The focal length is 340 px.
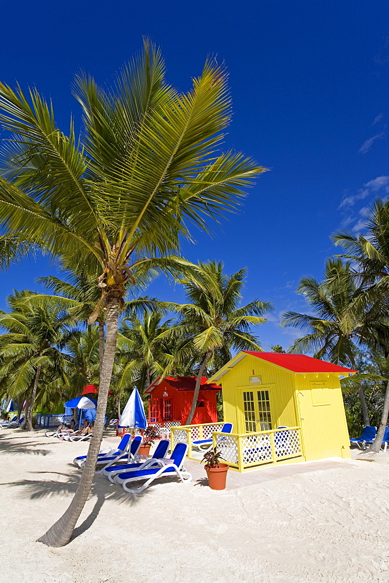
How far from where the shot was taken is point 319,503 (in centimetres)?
682

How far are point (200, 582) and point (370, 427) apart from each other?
1337 centimetres

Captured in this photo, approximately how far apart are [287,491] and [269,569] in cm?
382

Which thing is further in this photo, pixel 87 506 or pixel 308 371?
pixel 308 371

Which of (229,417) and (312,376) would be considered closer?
(312,376)

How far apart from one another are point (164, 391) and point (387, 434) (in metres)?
12.4

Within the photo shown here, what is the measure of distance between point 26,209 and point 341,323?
15.6m

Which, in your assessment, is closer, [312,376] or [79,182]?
[79,182]

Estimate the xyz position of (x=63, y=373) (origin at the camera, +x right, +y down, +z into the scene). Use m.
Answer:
(-8.40, 5.27, 21.58)

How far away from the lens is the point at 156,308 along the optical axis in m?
16.2

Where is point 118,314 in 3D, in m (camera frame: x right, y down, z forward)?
(-1.20, 0.36, 5.34)

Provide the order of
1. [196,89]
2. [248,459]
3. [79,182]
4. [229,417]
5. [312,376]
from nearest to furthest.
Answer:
[196,89] → [79,182] → [248,459] → [312,376] → [229,417]

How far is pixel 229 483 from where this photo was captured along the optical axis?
27.8ft

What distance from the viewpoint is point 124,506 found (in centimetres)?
668

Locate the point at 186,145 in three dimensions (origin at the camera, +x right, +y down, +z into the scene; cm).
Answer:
(-10, -173, 400)

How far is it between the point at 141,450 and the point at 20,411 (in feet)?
78.7

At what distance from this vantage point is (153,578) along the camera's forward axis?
3.94 m

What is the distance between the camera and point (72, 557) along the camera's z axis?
4.34m

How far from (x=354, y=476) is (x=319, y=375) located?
12.5 feet

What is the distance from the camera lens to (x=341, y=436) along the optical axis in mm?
12383

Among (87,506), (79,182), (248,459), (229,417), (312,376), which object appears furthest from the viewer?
(229,417)

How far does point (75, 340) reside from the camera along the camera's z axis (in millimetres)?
23281

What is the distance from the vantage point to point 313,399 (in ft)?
39.2
